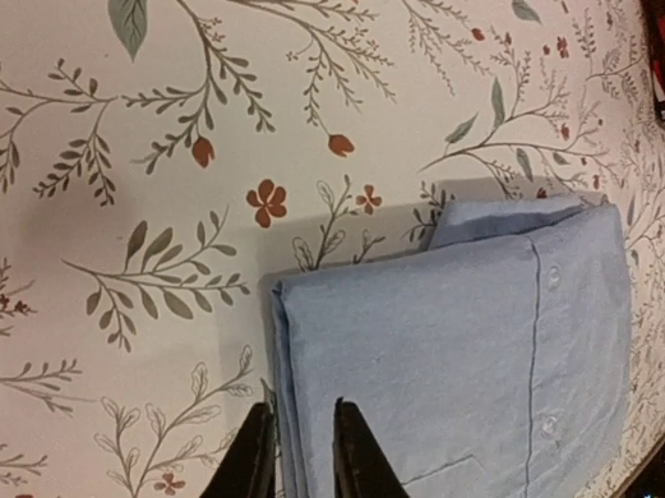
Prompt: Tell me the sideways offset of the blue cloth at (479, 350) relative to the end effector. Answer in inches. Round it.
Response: right: 3 in

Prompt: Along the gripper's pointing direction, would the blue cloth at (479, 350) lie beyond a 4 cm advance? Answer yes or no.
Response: yes

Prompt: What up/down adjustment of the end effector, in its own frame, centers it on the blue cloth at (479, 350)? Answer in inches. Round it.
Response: down: 2 in

